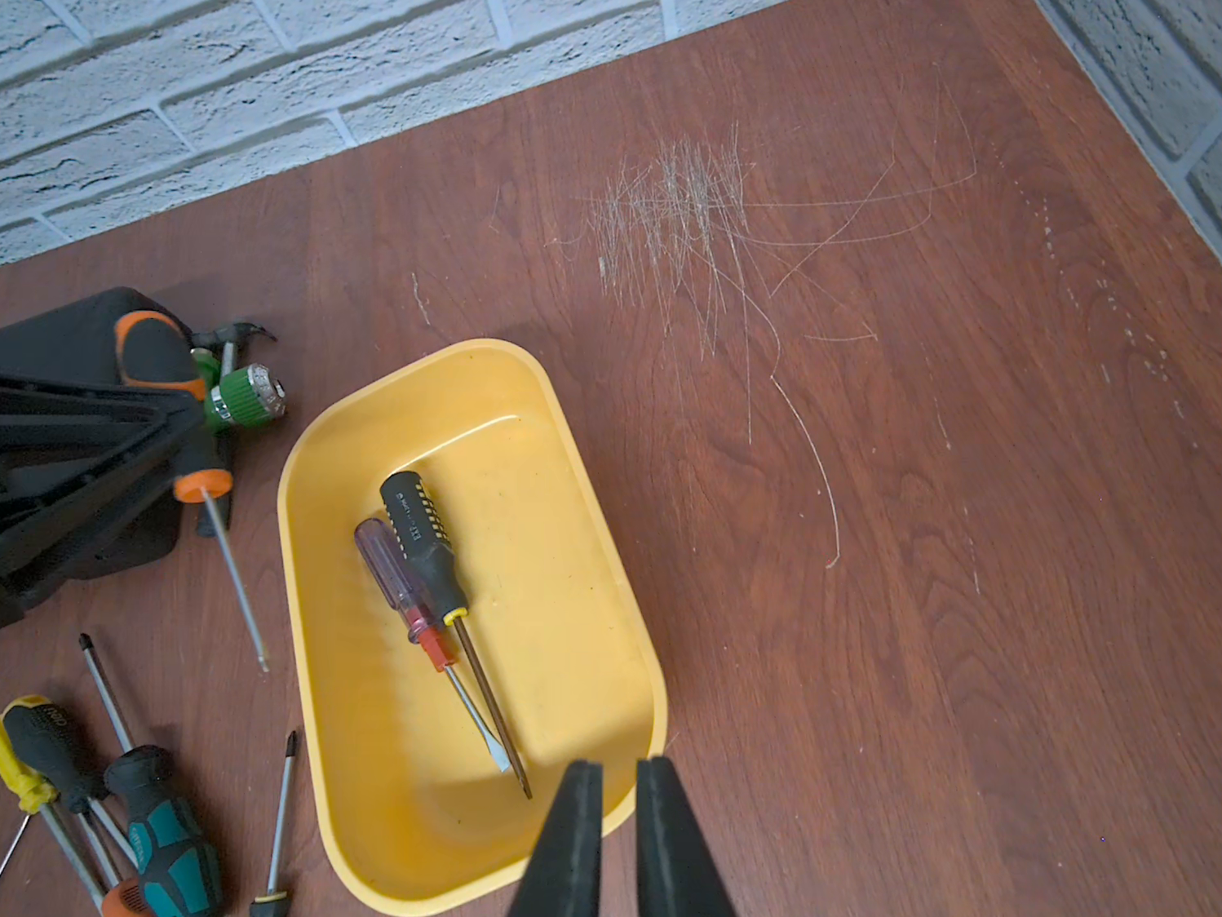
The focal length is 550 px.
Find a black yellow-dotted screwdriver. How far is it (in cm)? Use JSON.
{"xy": [412, 511], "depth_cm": 32.3}
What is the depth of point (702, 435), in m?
0.341
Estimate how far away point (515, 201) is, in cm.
44.4
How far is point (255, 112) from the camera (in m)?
0.473
